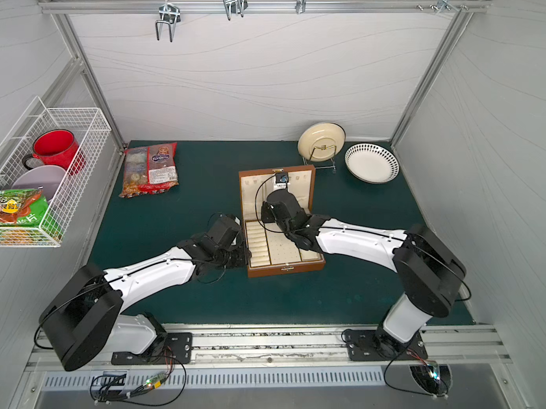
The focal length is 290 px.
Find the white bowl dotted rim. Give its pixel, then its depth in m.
(371, 163), 1.157 m
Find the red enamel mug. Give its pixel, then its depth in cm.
(60, 148), 66.4 cm
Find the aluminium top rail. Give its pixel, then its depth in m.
(48, 4), 0.781 m
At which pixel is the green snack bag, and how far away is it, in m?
(23, 208), 0.544 m
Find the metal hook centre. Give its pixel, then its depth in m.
(235, 2), 0.784 m
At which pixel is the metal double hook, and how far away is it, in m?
(169, 13), 0.798 m
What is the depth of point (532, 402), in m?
0.69
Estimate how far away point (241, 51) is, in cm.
95.1
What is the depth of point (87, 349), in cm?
42.4
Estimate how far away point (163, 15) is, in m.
0.80
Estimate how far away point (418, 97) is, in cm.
107.2
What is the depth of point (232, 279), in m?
0.84
